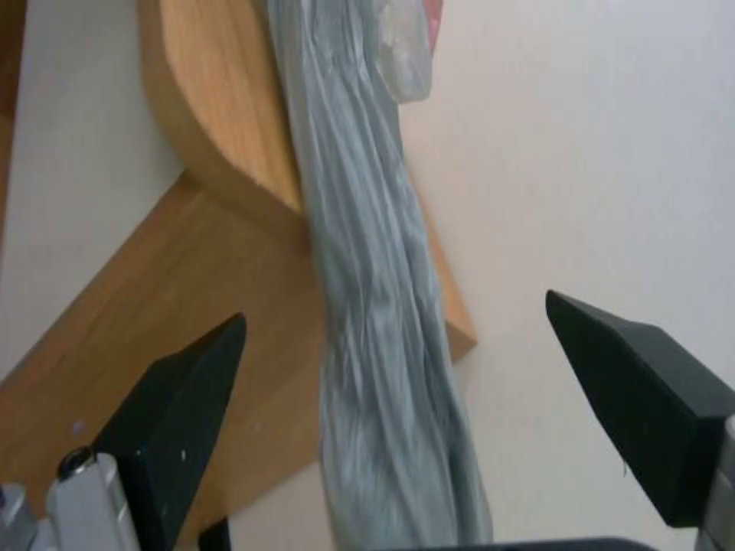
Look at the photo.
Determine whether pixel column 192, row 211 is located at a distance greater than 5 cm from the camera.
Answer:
yes
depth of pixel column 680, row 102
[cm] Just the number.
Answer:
33.1
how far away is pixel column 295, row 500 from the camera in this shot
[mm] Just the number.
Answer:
476
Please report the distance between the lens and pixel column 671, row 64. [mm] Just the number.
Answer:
339
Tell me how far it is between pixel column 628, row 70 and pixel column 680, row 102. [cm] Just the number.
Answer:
5.0
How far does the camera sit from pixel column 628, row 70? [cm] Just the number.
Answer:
35.7
